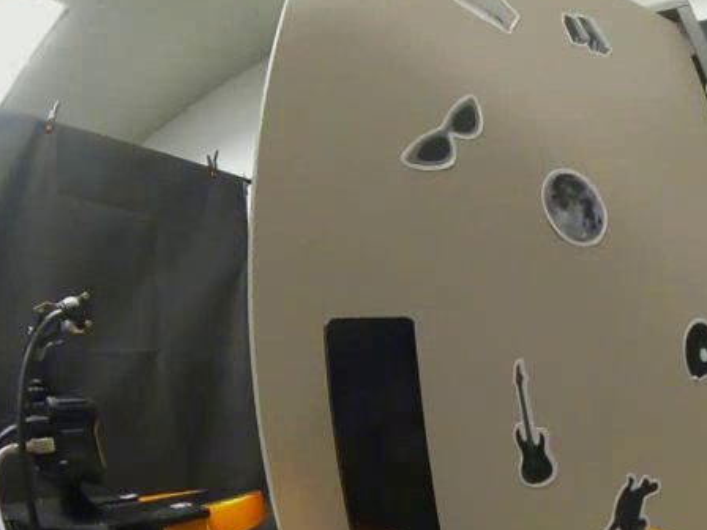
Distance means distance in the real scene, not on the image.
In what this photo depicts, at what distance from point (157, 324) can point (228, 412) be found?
0.271 meters

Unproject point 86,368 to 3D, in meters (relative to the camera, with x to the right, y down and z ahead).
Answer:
(-0.619, 0.230, 1.001)

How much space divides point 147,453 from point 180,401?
14.5 centimetres

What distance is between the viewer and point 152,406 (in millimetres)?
918

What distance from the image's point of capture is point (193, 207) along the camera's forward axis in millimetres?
1111

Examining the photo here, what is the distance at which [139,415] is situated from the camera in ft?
3.008

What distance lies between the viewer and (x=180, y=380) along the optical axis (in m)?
0.919

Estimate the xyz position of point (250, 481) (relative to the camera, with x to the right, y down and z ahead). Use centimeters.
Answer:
(-20.3, 40.7, 79.1)

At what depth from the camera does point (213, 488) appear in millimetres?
814

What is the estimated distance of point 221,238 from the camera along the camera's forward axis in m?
1.048

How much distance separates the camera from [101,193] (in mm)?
1188

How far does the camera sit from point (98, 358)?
100.2cm

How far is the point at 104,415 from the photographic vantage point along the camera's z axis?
94.0 cm

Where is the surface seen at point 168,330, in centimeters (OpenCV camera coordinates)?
(-38.5, 13.7, 97.6)
